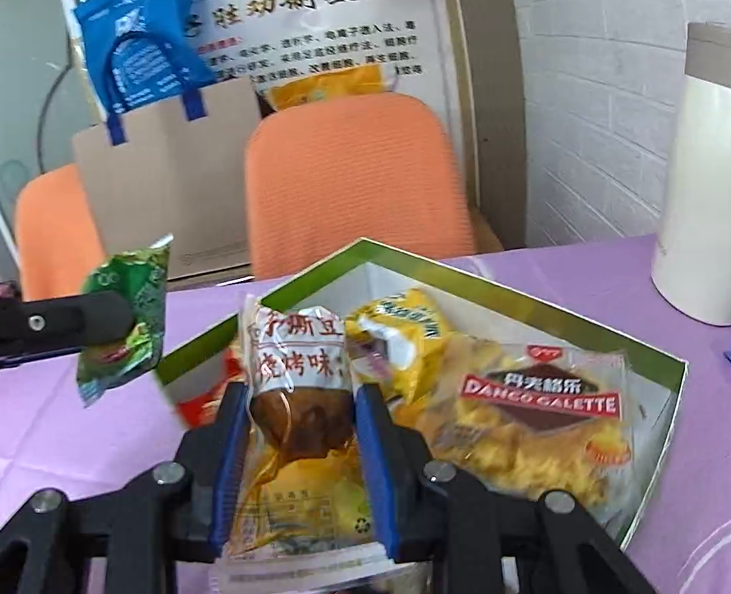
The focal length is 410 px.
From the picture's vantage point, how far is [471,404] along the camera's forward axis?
179 mm

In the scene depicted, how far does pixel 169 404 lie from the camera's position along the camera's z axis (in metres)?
0.26

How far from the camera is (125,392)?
1.055 feet

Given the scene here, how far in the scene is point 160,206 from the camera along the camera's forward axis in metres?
0.74

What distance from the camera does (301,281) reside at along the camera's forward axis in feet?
1.05

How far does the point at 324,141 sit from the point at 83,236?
2.063ft

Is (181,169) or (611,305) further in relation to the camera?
(181,169)

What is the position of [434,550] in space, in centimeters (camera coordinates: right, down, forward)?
(1.5, 4.7, 6.5)

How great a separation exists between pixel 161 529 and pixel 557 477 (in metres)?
0.14

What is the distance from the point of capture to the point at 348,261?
350mm

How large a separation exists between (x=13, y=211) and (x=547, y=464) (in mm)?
1614

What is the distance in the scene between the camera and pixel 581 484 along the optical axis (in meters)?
0.13

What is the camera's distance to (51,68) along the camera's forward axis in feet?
2.57

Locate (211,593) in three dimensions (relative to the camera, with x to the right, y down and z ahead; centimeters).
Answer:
(-7.9, 17.0, 17.6)

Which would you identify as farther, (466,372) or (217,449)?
(466,372)

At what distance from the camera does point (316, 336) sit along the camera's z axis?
123 millimetres

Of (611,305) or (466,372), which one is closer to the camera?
(466,372)

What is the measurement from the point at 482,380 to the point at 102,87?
90.7cm

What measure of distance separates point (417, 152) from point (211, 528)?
64.9 centimetres

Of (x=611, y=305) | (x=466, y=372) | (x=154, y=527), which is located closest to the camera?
(x=154, y=527)

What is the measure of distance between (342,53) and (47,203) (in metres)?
0.82

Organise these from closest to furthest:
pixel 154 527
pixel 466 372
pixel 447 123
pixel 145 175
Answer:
1. pixel 154 527
2. pixel 466 372
3. pixel 145 175
4. pixel 447 123

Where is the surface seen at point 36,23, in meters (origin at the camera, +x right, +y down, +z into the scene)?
(-0.901, -0.804, 0.685)
